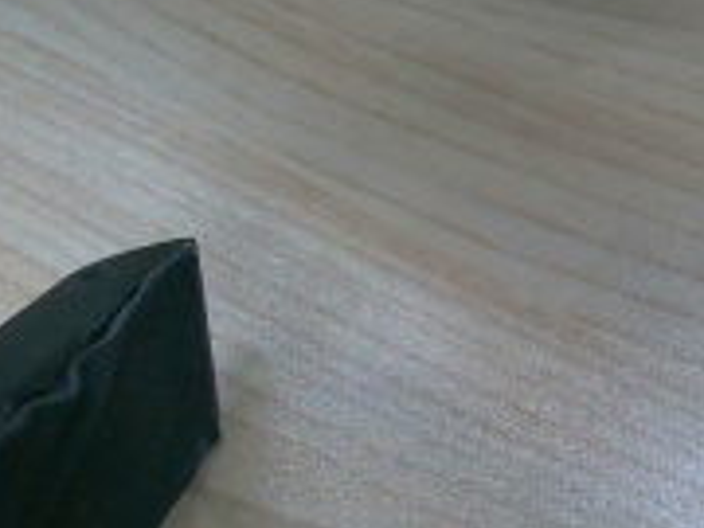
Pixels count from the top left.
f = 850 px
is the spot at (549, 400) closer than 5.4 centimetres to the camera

No

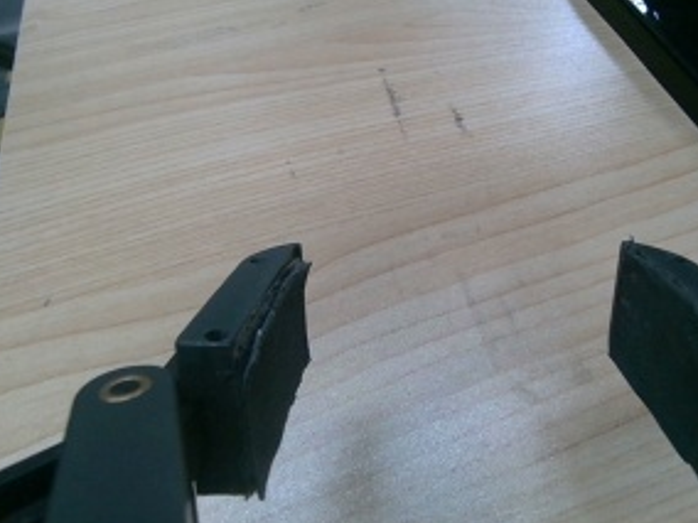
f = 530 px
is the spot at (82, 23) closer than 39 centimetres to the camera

Yes

